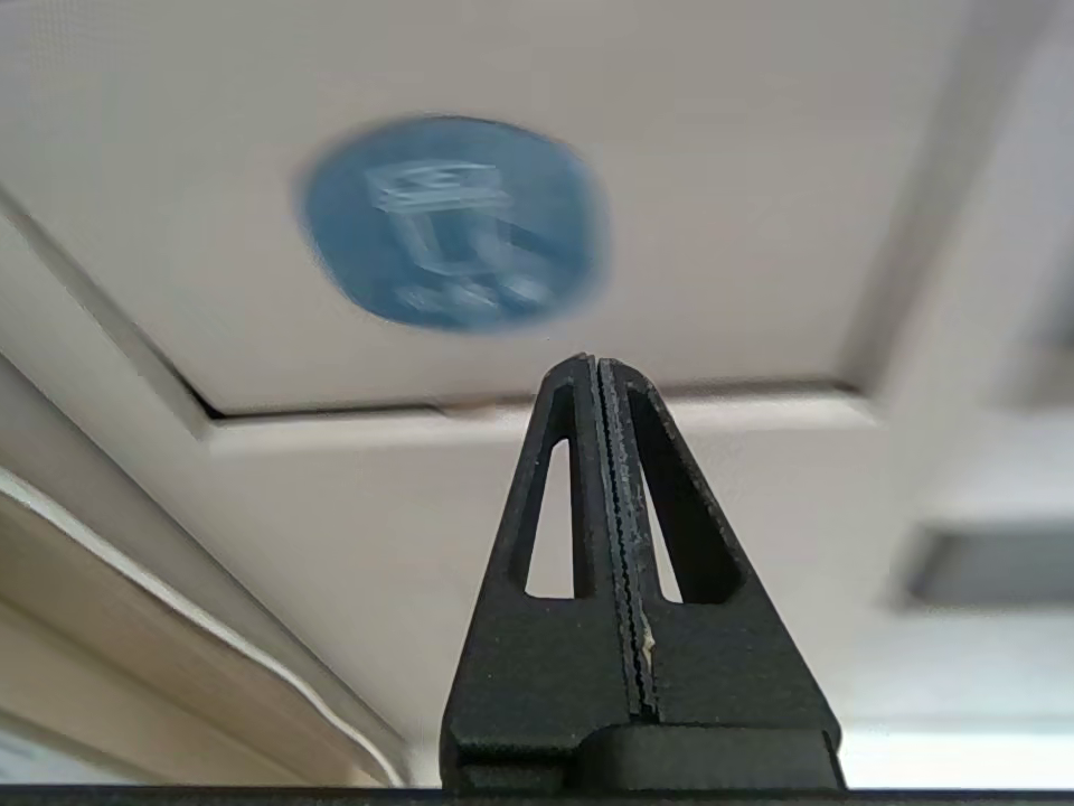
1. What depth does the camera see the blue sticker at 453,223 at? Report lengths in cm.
25.0
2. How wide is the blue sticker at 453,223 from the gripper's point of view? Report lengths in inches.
3.9
